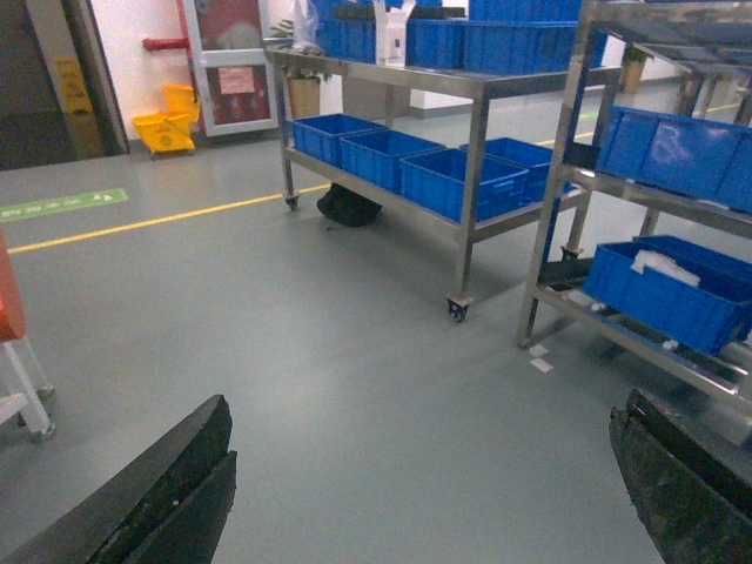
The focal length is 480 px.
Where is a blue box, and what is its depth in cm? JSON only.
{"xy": [693, 158], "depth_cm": 116.7}
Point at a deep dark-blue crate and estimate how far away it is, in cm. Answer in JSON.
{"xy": [703, 317], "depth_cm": 130.8}
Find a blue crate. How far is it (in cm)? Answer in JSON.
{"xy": [371, 155], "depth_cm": 211.6}
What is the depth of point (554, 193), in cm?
144.6
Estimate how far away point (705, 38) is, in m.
1.183
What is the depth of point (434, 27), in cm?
187.1
